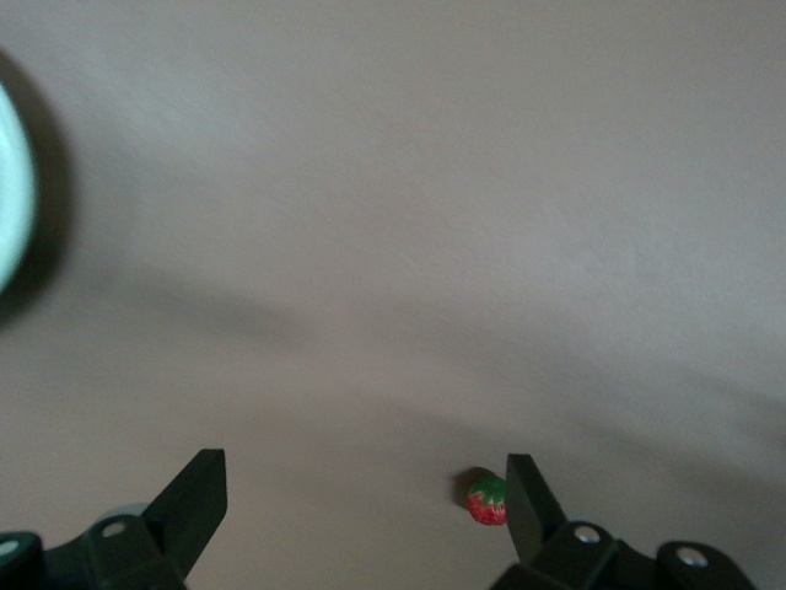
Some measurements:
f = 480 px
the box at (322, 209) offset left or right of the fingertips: not found
finger-to-strawberry gap: 18.4cm
